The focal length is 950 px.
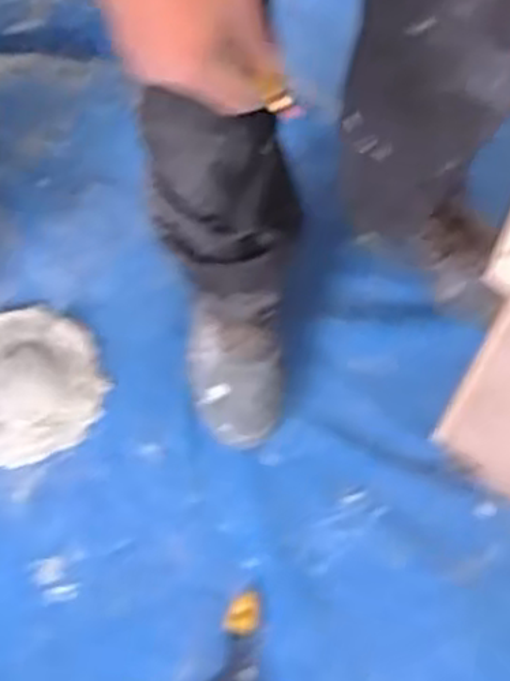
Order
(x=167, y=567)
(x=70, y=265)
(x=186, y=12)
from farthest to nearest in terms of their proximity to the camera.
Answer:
(x=70, y=265), (x=167, y=567), (x=186, y=12)

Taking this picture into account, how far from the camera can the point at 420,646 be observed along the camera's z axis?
3.465ft

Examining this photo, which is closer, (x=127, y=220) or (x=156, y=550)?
(x=156, y=550)

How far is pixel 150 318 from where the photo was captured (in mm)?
1188

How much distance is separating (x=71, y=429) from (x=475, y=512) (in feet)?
1.620

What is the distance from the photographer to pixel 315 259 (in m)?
1.192

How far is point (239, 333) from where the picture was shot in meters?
1.096

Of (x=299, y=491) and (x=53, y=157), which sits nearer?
(x=299, y=491)

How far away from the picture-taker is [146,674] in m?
1.043

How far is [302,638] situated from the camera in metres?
1.048

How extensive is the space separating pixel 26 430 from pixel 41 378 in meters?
0.066

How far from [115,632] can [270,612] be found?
0.592 ft

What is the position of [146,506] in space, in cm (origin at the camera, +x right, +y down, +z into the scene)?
(-12.8, 19.7, 111.6)

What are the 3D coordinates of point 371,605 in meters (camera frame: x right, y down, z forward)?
(0.134, 0.303, 1.067)

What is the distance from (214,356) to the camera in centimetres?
111.8

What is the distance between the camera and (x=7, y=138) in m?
1.323

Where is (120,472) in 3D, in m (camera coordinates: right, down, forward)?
(-0.161, 0.159, 1.136)

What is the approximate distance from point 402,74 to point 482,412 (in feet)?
1.115

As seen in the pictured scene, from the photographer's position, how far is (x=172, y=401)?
3.784 ft

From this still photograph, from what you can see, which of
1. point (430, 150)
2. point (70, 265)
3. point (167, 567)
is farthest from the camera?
point (70, 265)

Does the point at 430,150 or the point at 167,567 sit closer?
the point at 430,150

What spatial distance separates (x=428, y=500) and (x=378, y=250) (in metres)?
0.305

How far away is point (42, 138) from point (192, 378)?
417 millimetres
